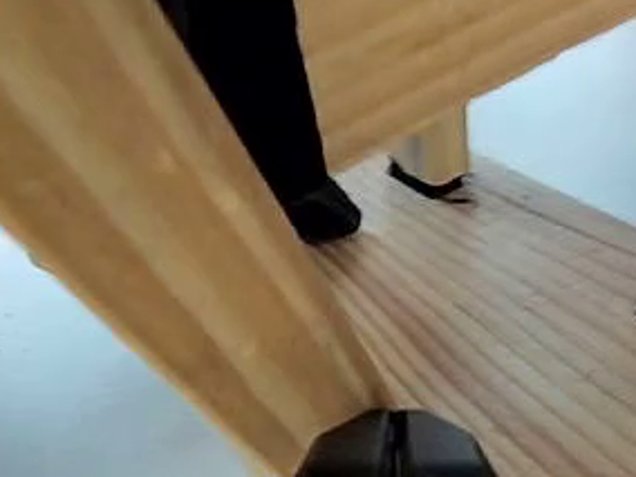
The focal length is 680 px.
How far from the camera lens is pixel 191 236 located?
7.7 centimetres

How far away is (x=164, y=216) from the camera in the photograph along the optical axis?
0.076m

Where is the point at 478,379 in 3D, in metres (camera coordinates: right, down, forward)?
(0.040, 0.034, 0.164)

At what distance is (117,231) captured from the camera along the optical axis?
75 mm

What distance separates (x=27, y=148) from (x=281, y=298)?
3.0 centimetres

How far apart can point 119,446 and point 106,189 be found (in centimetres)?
17.7

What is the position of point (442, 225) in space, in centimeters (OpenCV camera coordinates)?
(4.2, -0.5, 23.5)

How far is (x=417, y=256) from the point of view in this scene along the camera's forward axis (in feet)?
0.733

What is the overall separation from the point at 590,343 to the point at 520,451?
0.132 ft

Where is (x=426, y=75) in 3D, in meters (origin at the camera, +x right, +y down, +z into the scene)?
(0.013, -0.019, 0.088)

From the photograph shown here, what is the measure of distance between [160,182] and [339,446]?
3.7cm

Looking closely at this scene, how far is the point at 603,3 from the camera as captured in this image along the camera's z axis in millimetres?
91

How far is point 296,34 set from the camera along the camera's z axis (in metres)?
0.082

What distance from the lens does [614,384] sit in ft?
0.492

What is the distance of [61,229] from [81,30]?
0.73 inches

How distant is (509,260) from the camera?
20.8 cm

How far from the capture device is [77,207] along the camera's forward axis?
7.4cm

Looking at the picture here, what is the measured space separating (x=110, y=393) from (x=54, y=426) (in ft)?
0.071
